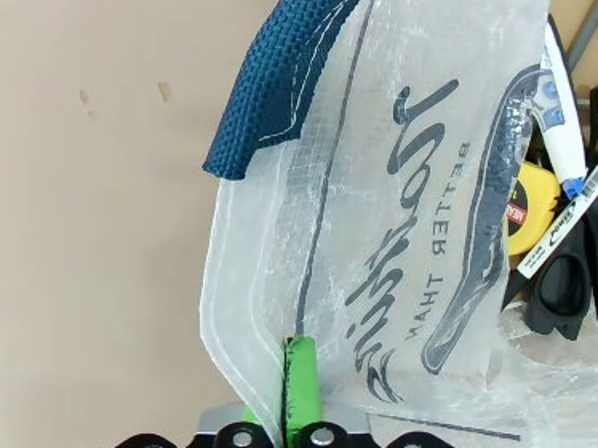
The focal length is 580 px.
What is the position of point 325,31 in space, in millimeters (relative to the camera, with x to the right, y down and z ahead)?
(6, -41, 119)

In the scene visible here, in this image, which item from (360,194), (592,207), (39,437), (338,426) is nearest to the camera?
(338,426)

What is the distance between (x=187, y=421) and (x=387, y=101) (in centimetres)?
31.7

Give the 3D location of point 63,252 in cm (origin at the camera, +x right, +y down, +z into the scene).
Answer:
(-16.2, 2.0, 37.6)

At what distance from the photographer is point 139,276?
14.87 inches

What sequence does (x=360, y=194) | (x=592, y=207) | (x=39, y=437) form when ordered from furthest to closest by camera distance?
(x=39, y=437) → (x=592, y=207) → (x=360, y=194)

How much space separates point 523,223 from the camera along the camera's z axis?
0.951 ft

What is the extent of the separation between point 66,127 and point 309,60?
29.4 centimetres

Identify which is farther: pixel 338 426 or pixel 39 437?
pixel 39 437

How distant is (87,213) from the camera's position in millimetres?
373

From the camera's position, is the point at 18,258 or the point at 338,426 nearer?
the point at 338,426

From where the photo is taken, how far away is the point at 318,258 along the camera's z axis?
14.7 centimetres

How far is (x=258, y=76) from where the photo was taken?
11.6 cm

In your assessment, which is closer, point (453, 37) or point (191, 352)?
point (453, 37)

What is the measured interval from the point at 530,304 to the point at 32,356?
34.0 centimetres

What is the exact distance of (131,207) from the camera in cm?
37.2

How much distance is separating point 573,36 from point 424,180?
0.707 ft

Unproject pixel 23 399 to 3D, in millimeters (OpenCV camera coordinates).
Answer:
(-209, 135, 394)

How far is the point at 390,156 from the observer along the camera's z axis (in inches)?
6.08

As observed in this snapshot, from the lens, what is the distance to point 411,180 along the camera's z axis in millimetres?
161

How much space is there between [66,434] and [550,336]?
0.35m

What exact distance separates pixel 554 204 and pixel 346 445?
9.15 inches

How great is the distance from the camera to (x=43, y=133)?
1.199 feet
